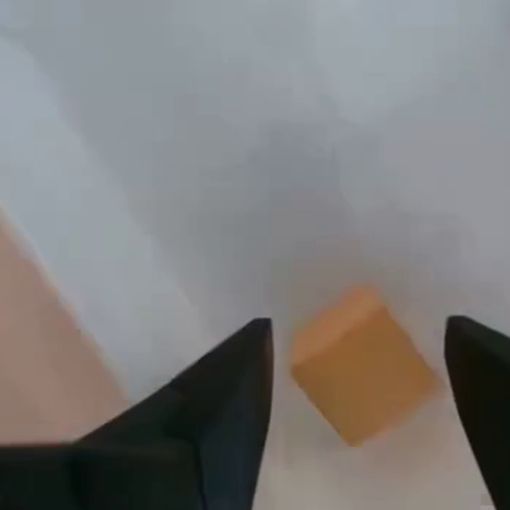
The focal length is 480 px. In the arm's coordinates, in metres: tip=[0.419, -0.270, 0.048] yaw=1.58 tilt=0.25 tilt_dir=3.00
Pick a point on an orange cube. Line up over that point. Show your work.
Orange cube: at (359, 384)
Spot straight below the gripper: (352, 326)
Gap right in the picture ~ 0.002 m
Gap up in the picture ~ -0.017 m
Picture right, in the arm's axes = (cos(yaw), sin(yaw)) = (cos(1.58), sin(1.58)) = (-0.009, 1.000)
Picture up, in the arm's axes = (-sin(yaw), cos(yaw)) = (-1.000, -0.009)
Move = gap right * picture right + gap up * picture up = 0.002 * (-0.009, 1.000) + (-0.017) * (-1.000, -0.009) = (0.017, 0.002) m
Goal = tip + move = (0.419, -0.270) + (0.017, 0.002) = (0.436, -0.268) m
Distance to move = sqrt(0.017**2 + 0.002**2) = 0.017 m
Lined up to begin with (within 0.02 m)? 0.017 < 0.02, so yes
